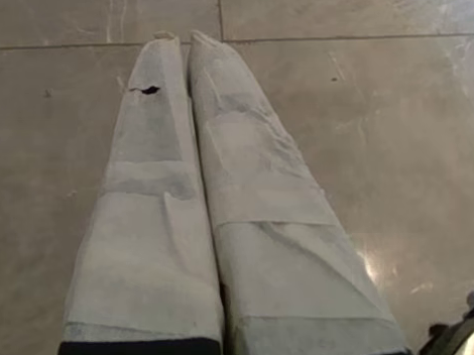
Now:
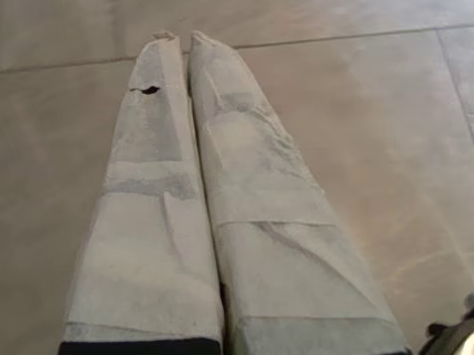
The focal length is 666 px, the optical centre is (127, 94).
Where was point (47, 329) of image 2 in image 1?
hidden
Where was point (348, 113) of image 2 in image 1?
[450, 110]
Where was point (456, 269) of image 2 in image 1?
out of view
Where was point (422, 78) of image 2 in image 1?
out of view
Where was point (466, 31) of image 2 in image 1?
out of view
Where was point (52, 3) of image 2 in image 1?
out of view
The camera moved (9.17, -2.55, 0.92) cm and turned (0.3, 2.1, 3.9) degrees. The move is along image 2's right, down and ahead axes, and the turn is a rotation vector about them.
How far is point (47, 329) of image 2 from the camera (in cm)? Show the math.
Match in image 1: hidden, so can't triangulate
Depth ≈ 68.6 cm
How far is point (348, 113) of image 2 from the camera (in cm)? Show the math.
Match in image 1: (450, 110)
Lens distortion: small
Without the rotation = (450, 110) rotated by (-0.3, -2.1, -3.9) degrees = (421, 92)
Shift in x = 421 − 348 = 73 px
Pixels from centre = 421 − 127 = 294 px
Depth = (focal length × move right − pixels from centre × move ahead) ÷ shift = (666 × 9.17 − 294 × 0.92) ÷ 73 = (6107.22 − 270.48) ÷ 73 = 5836.74 ÷ 73 = 80.0 cm
